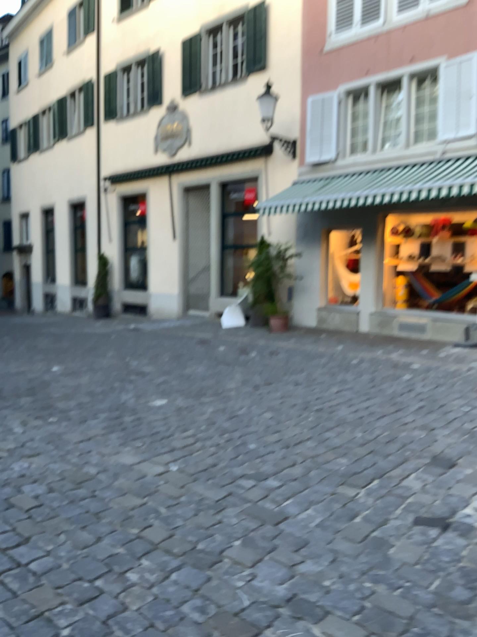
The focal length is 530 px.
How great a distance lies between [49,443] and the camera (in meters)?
3.70

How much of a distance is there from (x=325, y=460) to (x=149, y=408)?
1.78m

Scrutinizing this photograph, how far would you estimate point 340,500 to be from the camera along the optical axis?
2.96 m

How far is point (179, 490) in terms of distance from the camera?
3023mm

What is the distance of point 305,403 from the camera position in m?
4.97

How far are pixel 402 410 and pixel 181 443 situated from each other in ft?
6.90

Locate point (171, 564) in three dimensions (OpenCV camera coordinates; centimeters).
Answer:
(-28, 107, 227)

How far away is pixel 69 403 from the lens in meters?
4.73

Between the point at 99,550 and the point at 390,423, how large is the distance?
277 cm

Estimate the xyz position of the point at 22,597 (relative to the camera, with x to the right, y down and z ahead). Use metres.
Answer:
(-0.80, 1.06, 1.99)

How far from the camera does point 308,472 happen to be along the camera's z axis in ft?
10.9

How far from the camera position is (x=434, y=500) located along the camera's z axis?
2.97 metres

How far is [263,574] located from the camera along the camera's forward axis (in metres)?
2.22

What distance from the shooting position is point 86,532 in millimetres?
2510

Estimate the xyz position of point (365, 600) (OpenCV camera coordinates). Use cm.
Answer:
(50, 112, 209)

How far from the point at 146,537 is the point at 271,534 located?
0.59m

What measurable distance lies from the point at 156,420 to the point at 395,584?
99.4 inches
